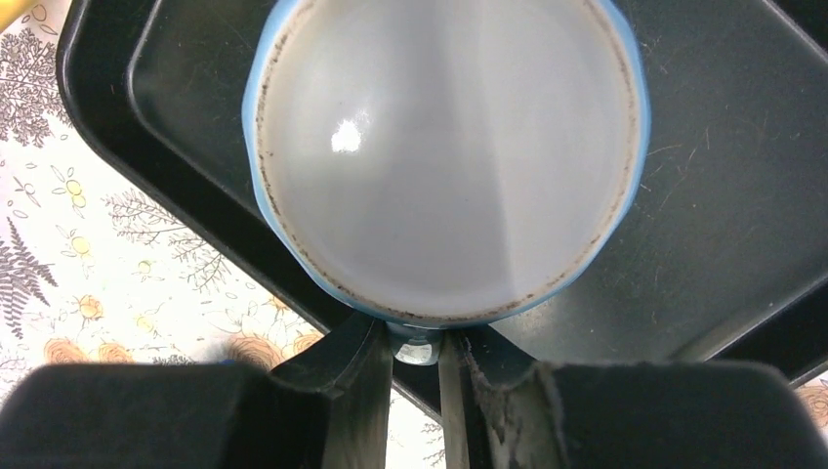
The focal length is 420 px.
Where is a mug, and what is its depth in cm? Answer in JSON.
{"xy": [446, 116], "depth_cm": 7.4}
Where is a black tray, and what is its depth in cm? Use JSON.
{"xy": [699, 288], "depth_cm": 19.7}
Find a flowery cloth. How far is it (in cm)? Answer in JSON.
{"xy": [125, 293], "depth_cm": 26.1}
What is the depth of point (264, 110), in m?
0.078
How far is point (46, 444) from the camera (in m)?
0.030
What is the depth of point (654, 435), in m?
0.030
